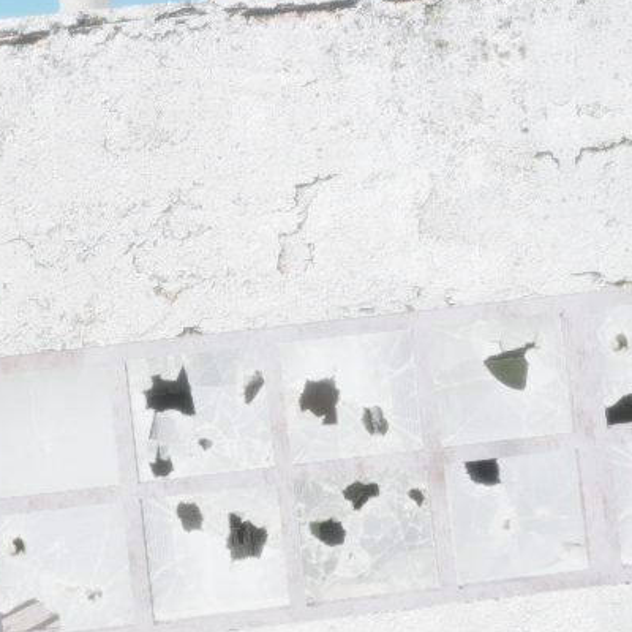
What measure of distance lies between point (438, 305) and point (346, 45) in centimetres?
234

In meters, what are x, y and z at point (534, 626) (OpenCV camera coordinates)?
(1.82, 2.59, 4.62)

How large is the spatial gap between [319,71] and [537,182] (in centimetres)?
207

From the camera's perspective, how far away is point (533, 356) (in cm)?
1298

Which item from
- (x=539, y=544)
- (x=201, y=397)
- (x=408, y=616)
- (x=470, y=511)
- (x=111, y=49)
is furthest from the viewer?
(x=201, y=397)

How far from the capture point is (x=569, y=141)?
4.38m

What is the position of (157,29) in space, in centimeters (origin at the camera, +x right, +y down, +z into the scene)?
(-134, -241, 399)

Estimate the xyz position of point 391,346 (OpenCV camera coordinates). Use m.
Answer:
(3.25, 1.27, 22.98)

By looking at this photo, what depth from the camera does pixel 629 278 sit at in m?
4.50

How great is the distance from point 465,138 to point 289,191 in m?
1.56

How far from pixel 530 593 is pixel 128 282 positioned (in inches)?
170

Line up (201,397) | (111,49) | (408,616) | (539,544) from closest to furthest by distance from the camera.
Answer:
1. (111,49)
2. (408,616)
3. (539,544)
4. (201,397)

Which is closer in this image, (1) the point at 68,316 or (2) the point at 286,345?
(1) the point at 68,316

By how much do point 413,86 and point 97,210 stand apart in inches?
113

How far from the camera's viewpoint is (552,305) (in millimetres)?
4491

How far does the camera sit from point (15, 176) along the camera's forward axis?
156 inches

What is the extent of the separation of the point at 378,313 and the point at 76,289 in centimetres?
254

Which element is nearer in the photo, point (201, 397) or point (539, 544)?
point (539, 544)

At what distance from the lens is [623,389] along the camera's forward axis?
13.7 meters

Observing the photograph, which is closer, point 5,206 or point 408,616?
point 5,206

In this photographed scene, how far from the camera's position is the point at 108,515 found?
13026 mm

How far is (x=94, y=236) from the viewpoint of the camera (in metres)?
4.06

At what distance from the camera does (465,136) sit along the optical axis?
4.29m
